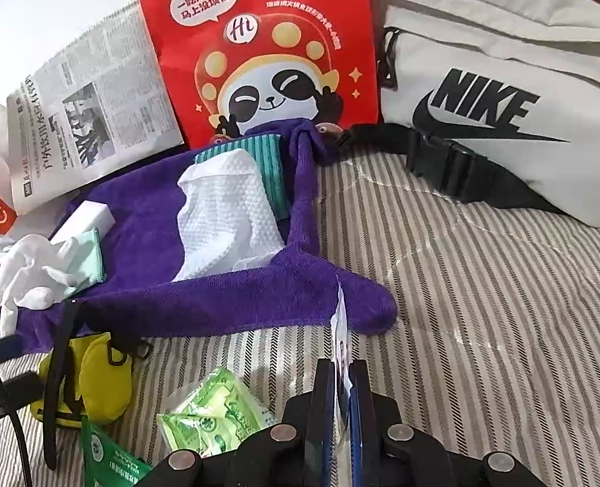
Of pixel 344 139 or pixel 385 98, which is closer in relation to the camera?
pixel 385 98

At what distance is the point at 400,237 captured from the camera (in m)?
0.231

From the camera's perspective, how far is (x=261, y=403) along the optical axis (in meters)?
0.147

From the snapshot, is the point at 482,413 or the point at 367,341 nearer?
the point at 482,413

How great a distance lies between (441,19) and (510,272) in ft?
0.758

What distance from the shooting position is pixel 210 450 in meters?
0.128

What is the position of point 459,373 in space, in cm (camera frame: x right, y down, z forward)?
(8.3, 6.7, 14.6)

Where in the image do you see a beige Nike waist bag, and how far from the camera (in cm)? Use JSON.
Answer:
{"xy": [546, 102], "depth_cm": 17.4}

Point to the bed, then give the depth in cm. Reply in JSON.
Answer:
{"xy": [546, 349], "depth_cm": 13.8}

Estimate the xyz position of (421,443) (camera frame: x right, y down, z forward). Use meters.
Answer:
(0.028, 0.046, 0.061)

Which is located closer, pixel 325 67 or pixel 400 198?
pixel 400 198

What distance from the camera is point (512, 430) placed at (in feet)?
0.373

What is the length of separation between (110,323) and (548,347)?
0.969ft

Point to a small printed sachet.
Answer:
(343, 344)

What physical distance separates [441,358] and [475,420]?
1.58 inches

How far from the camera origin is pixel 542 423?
0.110 metres

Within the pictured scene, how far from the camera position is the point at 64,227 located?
305mm

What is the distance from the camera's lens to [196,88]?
31.9cm

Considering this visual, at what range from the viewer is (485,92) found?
8.34 inches

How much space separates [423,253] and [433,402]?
0.351 feet
